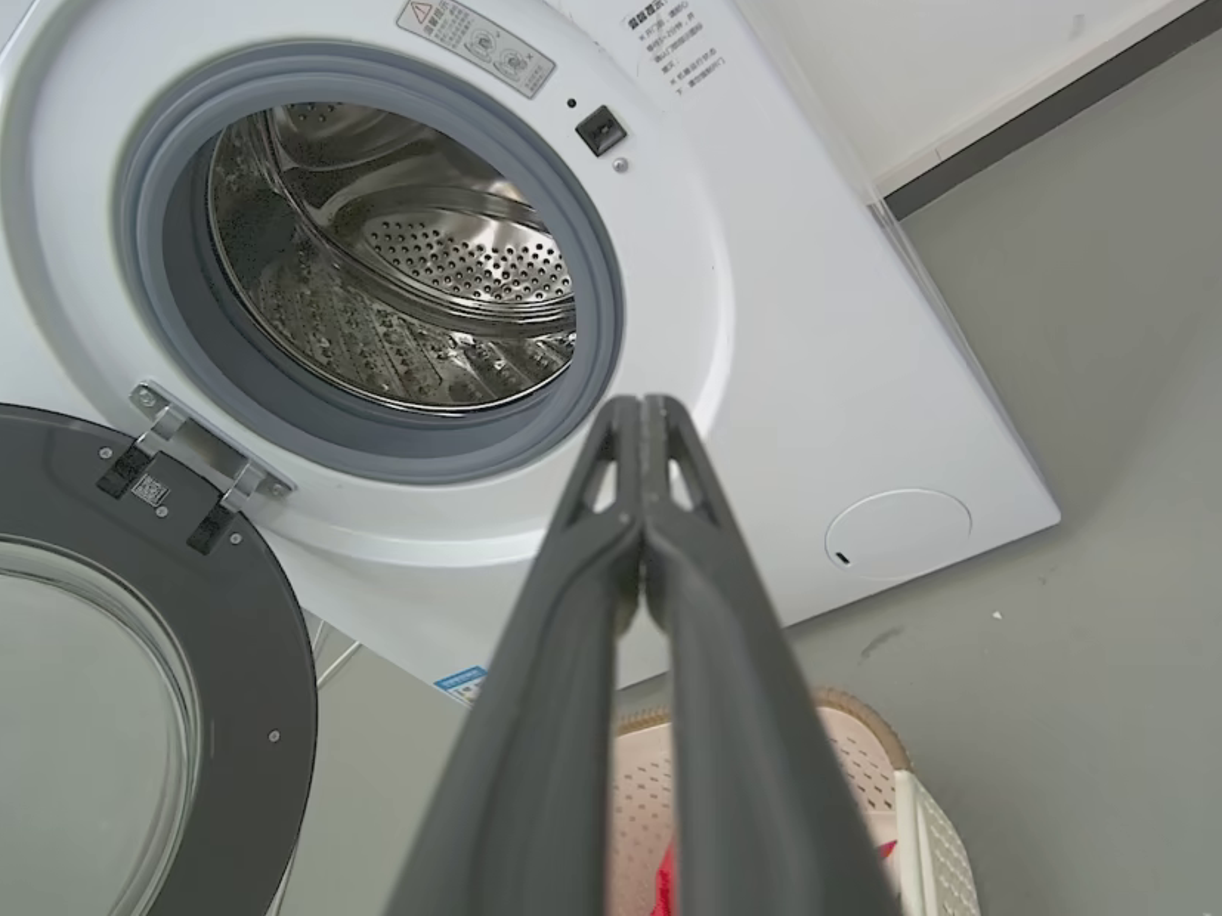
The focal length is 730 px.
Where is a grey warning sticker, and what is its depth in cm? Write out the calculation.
Position in the image: (476, 42)
Endpoints: (407, 2), (547, 81)
Size in the image = sqrt((547 - 407)^2 + (81 - 2)^2) = 161 px
True size ≈ 8.3 cm
Depth = focal length * true size / size in the image = 730 * 8.3 / 161 = 37.6 cm
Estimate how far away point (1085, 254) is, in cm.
78.1
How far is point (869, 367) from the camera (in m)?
0.485
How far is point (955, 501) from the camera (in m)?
0.561
